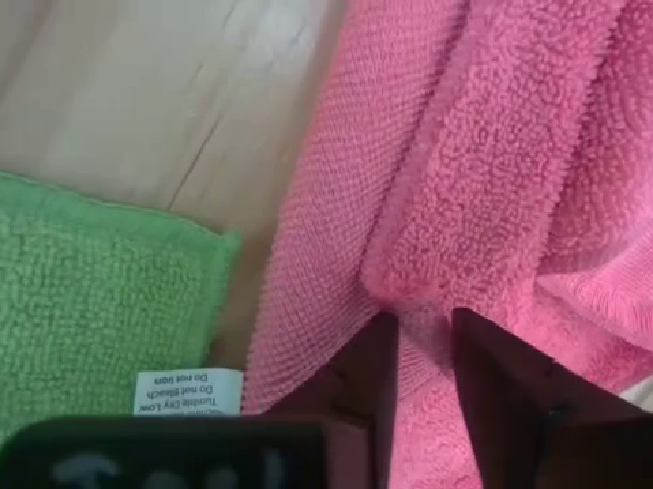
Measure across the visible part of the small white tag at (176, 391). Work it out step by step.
Real size ≈ 2.2 cm
Endpoints: (137, 391), (240, 391)
Size in pixels = 240 - 137 = 103 px
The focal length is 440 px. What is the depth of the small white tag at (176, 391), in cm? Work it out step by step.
Distance = focal length * real size / size in pixels = 440 * 2.2 / 103 = 9.4 cm
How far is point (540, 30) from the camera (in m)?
0.10
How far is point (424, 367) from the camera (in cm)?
12.2
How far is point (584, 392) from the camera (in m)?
0.07
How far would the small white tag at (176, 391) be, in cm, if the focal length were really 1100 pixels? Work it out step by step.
Distance = focal length * real size / size in pixels = 1100 * 2.2 / 103 = 23.5 cm
